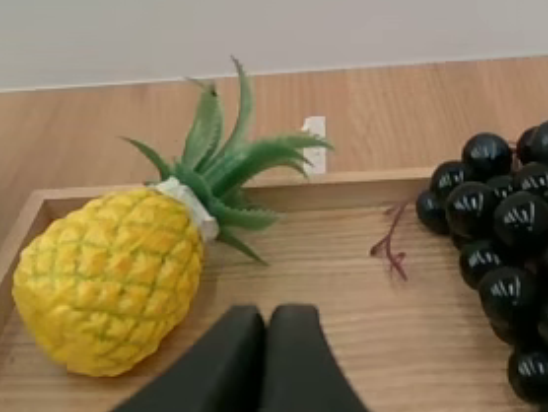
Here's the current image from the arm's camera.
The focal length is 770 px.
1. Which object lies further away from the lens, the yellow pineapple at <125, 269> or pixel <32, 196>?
Pixel <32, 196> sits farther back.
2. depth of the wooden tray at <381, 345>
About 28.8cm.
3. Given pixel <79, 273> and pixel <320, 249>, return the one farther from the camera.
The farther one is pixel <320, 249>.
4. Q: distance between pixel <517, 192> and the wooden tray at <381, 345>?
Straight line: 7.7cm.
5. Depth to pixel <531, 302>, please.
24.2cm, roughly.
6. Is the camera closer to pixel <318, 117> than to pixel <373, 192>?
No.
